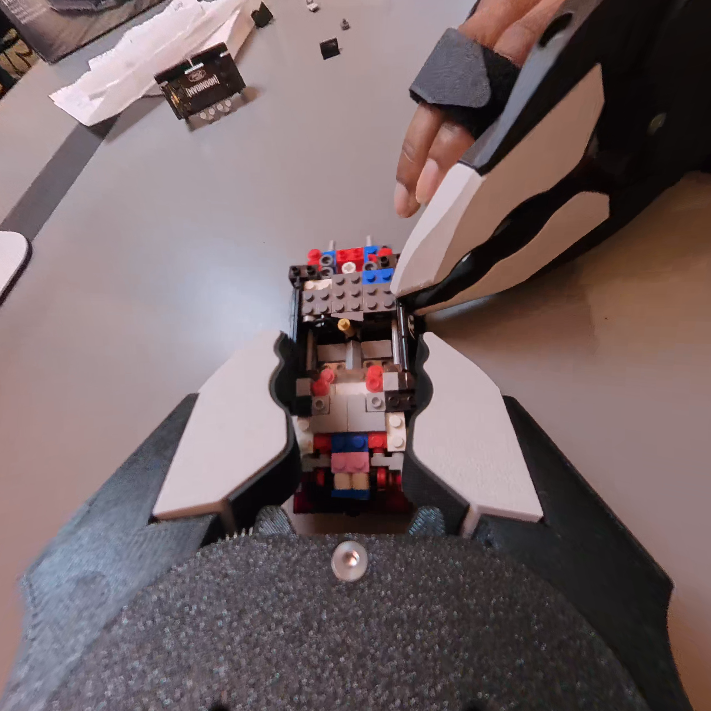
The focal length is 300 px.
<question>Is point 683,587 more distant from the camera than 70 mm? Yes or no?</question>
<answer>yes</answer>
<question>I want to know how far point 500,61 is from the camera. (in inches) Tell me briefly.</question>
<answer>Looking through the camera, point 500,61 is about 3.9 in away.</answer>
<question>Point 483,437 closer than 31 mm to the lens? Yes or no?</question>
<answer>no</answer>
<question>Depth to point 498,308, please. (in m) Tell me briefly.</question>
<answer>Relative to the camera, point 498,308 sits at a depth of 0.160 m.</answer>
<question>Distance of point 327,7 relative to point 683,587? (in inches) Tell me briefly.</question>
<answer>From point 683,587 to point 327,7 it is 19.7 in.</answer>
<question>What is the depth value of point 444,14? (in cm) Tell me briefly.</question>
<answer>Point 444,14 lies at roughly 26.3 cm from the camera.</answer>
